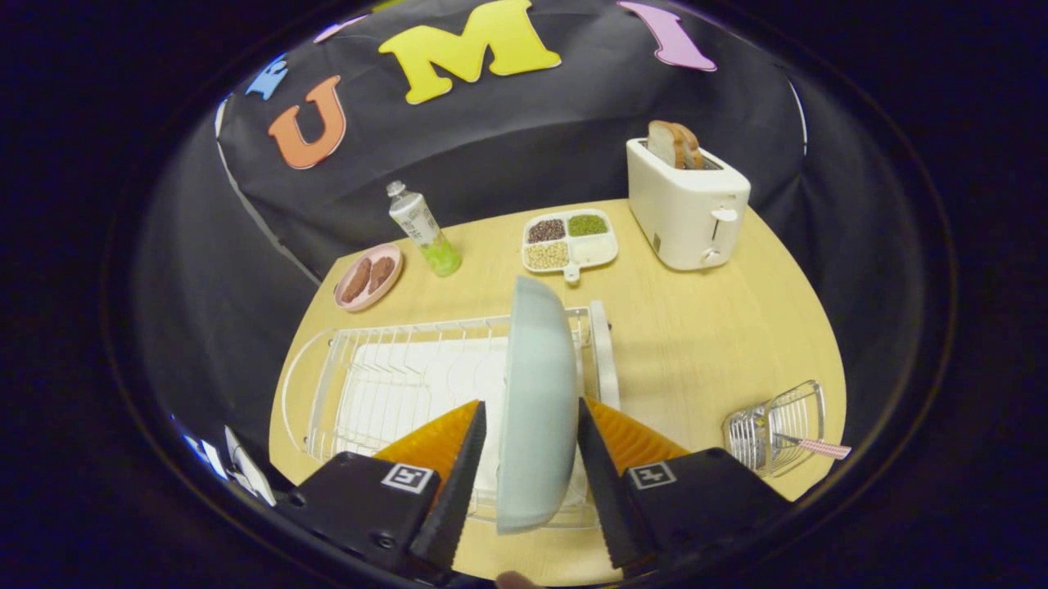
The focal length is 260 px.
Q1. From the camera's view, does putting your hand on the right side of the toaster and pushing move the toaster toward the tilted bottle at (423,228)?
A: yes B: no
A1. A

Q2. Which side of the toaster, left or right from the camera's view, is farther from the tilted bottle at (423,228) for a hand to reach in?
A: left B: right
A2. B

